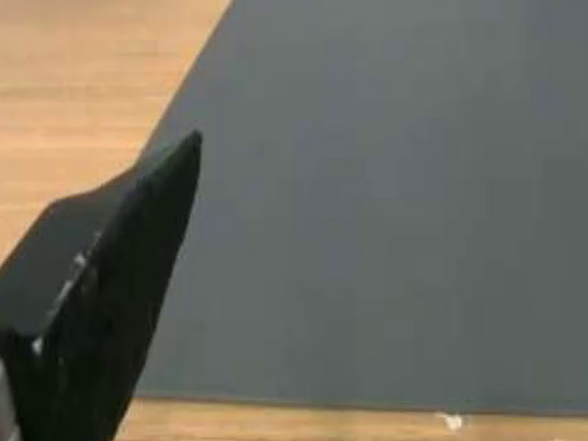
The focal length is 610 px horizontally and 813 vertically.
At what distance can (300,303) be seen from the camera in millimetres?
217

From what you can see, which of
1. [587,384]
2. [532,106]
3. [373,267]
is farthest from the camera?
[532,106]

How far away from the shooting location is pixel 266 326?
21.1 centimetres

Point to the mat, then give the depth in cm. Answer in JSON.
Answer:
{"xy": [557, 93], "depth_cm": 29.9}

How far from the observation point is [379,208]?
0.819 feet

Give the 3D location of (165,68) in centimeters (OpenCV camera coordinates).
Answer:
(-7.4, -6.9, 37.2)

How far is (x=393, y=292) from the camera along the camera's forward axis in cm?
21.6

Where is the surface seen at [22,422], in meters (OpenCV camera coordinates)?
(-0.034, 0.019, 0.085)

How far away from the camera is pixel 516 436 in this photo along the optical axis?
17.4 cm

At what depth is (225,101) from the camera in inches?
12.79

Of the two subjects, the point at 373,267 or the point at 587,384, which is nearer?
the point at 587,384

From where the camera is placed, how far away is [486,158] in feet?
0.877

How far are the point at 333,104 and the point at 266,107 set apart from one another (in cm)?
3.5

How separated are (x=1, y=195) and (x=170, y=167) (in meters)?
0.198

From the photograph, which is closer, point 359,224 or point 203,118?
point 359,224

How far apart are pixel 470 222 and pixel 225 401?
109 mm

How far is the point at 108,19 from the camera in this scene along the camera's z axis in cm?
43.5

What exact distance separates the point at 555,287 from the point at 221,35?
0.822 ft
